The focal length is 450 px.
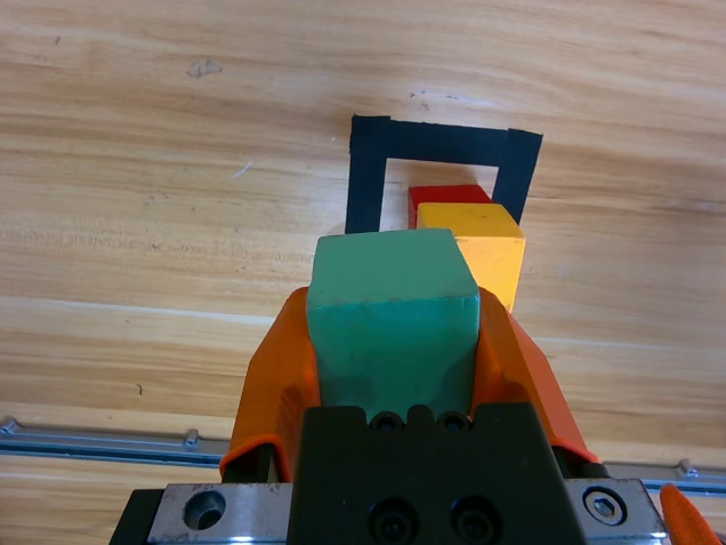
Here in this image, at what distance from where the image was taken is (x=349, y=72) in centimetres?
22.7

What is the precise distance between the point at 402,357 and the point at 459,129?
0.543 ft

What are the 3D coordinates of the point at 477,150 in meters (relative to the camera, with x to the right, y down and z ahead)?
(0.062, -0.066, 0.245)

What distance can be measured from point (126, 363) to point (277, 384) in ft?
0.854

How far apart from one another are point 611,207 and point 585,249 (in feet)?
0.093

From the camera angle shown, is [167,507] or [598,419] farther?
[598,419]

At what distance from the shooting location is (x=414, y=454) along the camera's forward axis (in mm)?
70

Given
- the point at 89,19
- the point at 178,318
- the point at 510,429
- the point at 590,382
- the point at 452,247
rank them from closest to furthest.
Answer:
the point at 510,429
the point at 452,247
the point at 89,19
the point at 178,318
the point at 590,382

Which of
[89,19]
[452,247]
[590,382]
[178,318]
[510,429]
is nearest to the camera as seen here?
[510,429]

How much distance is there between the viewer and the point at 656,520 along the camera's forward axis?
64mm

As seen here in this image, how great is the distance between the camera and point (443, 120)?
0.779 feet

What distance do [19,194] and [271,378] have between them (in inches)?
9.62

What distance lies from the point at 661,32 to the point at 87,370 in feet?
1.309

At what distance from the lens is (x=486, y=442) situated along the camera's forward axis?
71mm

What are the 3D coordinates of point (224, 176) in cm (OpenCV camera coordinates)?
(-7.7, -5.4, 25.1)

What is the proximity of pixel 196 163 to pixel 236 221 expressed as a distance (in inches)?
1.50

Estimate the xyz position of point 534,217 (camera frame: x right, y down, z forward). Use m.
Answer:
(0.100, -0.032, 0.262)

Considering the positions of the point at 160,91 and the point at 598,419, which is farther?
the point at 598,419

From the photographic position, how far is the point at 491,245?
183 mm

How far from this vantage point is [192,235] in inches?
10.50

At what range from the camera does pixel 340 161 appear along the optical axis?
0.247 metres

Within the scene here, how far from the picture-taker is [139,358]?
0.307 metres

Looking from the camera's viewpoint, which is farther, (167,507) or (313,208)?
(313,208)
